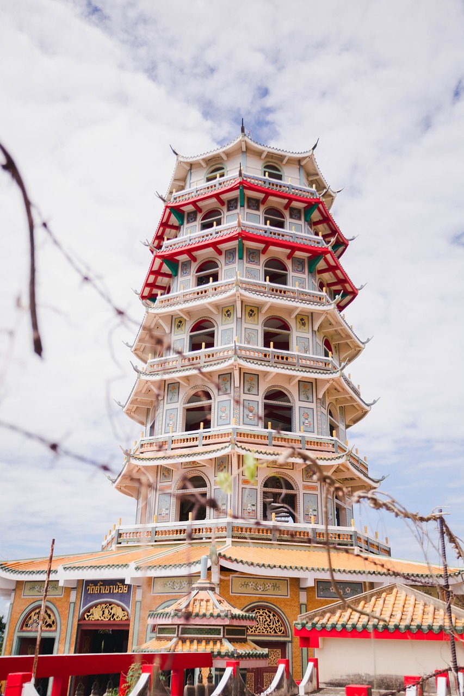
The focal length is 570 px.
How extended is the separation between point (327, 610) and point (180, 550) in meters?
9.06

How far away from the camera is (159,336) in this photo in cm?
166

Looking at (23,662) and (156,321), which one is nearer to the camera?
(23,662)

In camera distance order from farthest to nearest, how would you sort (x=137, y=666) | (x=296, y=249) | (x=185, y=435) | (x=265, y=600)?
(x=296, y=249) > (x=185, y=435) > (x=265, y=600) > (x=137, y=666)

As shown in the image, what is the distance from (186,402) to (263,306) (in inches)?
185

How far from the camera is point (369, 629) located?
7738 mm

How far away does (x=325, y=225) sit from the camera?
2644cm

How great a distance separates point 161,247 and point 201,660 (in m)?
21.2

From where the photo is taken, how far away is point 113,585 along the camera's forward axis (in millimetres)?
16438

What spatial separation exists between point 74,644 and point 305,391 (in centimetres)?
1108

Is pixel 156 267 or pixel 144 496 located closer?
pixel 144 496

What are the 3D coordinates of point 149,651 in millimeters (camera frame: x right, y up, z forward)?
(-1133, -4191, 7930)

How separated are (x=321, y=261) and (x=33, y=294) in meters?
23.6

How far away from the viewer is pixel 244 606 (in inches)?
607

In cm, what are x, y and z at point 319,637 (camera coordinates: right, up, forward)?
(127, -420, 834)

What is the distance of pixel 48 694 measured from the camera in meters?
15.3

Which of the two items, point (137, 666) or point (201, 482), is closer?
point (137, 666)

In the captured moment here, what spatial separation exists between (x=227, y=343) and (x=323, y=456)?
18.1 feet

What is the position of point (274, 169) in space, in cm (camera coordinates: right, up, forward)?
(195, 810, 2614)

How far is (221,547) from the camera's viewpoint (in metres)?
15.9

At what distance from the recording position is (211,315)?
2261 centimetres

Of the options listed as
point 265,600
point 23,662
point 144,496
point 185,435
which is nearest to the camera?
point 144,496

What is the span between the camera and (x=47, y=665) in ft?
17.4
